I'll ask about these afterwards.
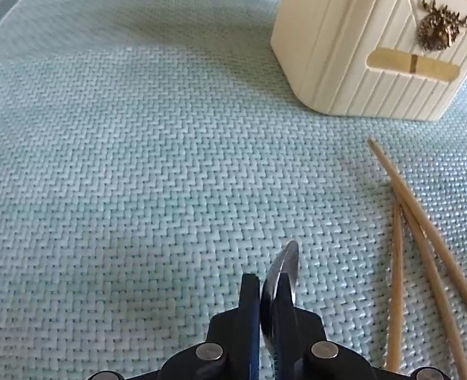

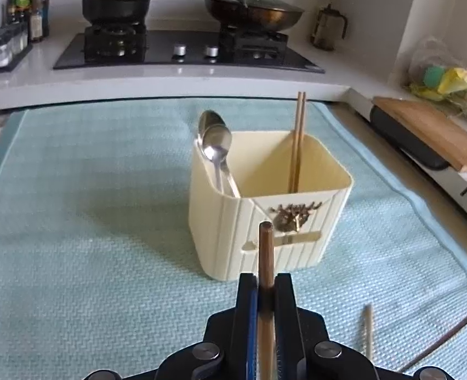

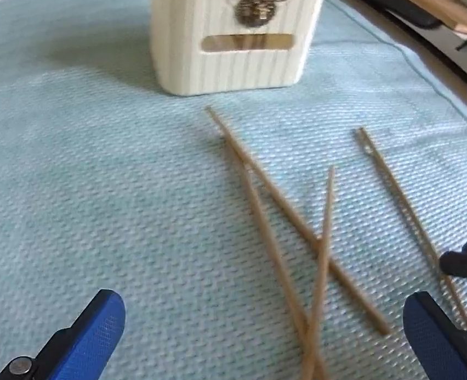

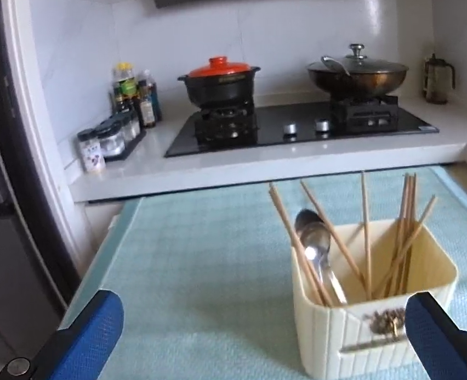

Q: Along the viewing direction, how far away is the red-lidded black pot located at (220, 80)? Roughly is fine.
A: 93 cm
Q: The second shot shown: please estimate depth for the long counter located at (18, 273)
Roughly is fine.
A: 35 cm
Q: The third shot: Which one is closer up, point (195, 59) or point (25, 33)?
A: point (195, 59)
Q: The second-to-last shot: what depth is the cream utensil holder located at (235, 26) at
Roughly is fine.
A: 29 cm
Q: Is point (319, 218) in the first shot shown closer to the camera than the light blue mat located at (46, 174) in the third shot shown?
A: yep
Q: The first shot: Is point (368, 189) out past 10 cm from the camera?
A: yep
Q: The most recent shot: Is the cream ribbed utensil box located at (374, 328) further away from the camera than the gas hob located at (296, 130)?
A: nope
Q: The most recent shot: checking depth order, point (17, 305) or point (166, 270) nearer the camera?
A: point (166, 270)
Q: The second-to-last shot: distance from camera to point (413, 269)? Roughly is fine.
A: 23 cm
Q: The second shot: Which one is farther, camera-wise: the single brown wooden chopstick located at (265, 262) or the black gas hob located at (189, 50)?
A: the black gas hob
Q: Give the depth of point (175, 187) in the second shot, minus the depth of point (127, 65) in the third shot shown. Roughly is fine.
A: 15 cm
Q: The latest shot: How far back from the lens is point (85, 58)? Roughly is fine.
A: 94 cm
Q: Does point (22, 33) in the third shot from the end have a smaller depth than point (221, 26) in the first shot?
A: nope
